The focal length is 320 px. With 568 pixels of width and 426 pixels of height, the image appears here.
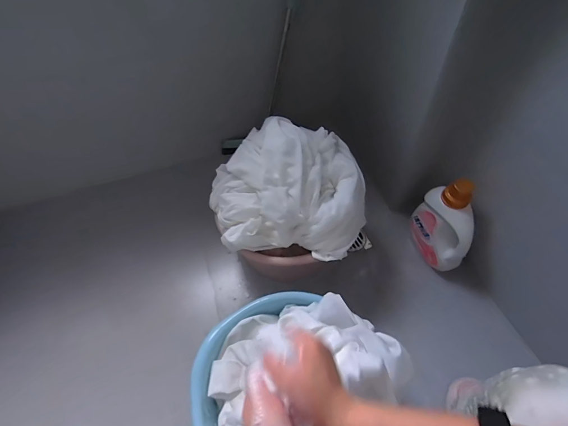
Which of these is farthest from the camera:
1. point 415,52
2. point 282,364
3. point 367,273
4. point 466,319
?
point 367,273

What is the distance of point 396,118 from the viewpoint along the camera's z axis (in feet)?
2.474

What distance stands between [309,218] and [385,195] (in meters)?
0.372

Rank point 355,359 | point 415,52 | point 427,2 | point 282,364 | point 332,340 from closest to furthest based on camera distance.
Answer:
point 282,364 < point 355,359 < point 332,340 < point 427,2 < point 415,52

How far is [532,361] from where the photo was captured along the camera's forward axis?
2.209 ft

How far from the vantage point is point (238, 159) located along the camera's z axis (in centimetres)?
67.3

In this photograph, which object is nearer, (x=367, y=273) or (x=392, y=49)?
(x=392, y=49)

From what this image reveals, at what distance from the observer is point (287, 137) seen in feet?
2.023

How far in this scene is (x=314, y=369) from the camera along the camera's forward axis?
12.04 inches

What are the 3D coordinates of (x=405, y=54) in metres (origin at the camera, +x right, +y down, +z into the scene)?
(0.250, -0.326, 0.656)

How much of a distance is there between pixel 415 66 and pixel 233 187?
445mm

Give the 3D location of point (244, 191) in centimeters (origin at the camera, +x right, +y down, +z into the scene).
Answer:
(-8.3, -4.5, 66.6)

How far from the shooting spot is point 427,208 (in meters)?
0.757

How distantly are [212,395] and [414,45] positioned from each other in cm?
75.5

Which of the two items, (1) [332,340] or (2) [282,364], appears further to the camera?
(1) [332,340]

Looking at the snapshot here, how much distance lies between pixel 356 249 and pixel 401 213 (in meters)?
0.159

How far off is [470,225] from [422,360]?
14.15 inches

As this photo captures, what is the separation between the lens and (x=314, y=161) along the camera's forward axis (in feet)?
2.099

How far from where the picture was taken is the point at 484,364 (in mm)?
731

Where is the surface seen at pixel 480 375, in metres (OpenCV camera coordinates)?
(0.450, 0.374, 0.731)

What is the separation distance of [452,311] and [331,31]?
0.749m

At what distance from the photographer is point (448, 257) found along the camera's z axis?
74.7 cm

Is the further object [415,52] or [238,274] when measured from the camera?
[238,274]
